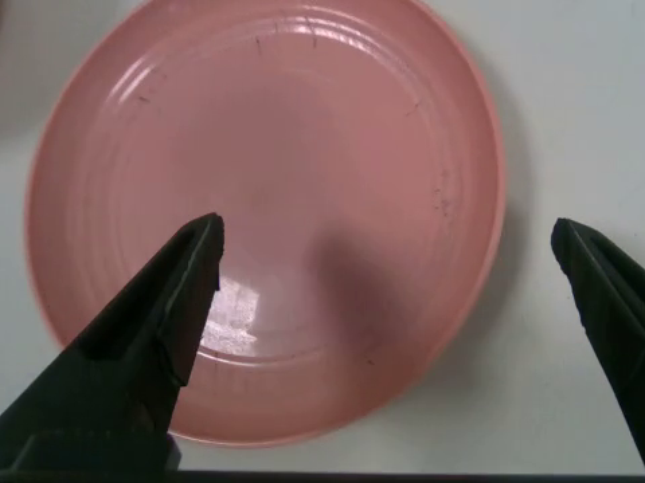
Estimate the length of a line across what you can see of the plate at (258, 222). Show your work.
Actual size ~ 18.1 cm
Opposite edges: (26, 222), (501, 222)
Size in pixels = 501 - 26 = 475 px
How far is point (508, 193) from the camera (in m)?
0.18
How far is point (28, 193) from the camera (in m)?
0.17
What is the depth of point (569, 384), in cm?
15.8
